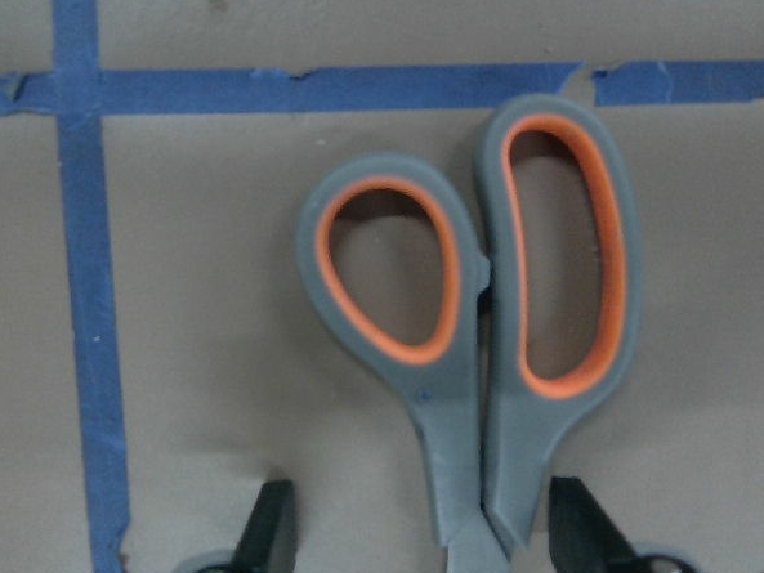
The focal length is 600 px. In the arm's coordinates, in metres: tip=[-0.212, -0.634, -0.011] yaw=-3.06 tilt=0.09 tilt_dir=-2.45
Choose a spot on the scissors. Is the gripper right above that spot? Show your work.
Scissors: pixel (485, 471)
Where the gripper would land: (419, 507)
Error right in the image: about 0.015 m
Error up in the image: about 0.015 m
Image right, in the arm's axes = (cos(yaw), sin(yaw)) = (cos(-3.06), sin(-3.06)) = (-0.997, -0.082)
Image up, in the arm's axes = (-sin(yaw), cos(yaw)) = (0.082, -0.997)
Move = error right * image right + error up * image up = 0.015 * (-0.997, -0.082) + 0.015 * (0.082, -0.997) = (-0.014, -0.016) m
Goal = tip + move = (-0.212, -0.634) + (-0.014, -0.016) = (-0.226, -0.650) m
Distance to move = sqrt((-0.014)^2 + (-0.016)^2) = 0.021 m
Lined up (within 0.02 m)? 0.021 >= 0.02, so no
